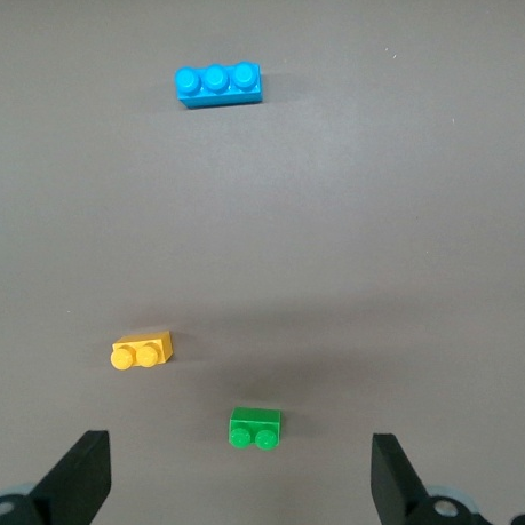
The gripper tips — how far from the blue three-stud brick at pixel (215, 86), in cm? Leave out the unit.

42.0

whats the distance to the green two-stud brick at pixel (256, 427) from the gripper fingers
(Unit: cm) Leave out the unit.

40.0

What lateral offset do the fingertips have to make up to be aligned with the yellow block, in cm?

left: 13.7

